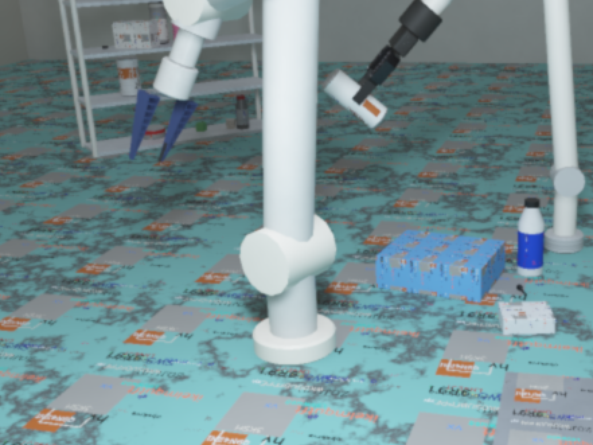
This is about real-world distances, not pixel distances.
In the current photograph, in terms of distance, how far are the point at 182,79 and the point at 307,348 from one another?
0.503 meters

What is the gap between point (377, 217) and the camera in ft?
6.692

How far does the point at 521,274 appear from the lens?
5.402 feet

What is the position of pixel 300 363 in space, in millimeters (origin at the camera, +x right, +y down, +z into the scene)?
(7, 224, 1357)

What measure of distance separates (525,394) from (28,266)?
112.8 cm

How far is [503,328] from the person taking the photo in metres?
1.405

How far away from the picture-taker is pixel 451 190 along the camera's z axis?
2.212 meters

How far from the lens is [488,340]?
139.3 centimetres

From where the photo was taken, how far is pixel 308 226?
1.324 meters

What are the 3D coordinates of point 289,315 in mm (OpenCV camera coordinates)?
(-10, 147, 1361)

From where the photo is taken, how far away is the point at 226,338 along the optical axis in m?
1.474

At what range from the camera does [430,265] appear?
1563 millimetres

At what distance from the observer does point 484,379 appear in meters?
1.273

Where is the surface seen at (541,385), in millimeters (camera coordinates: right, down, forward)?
(353, 235, 1205)
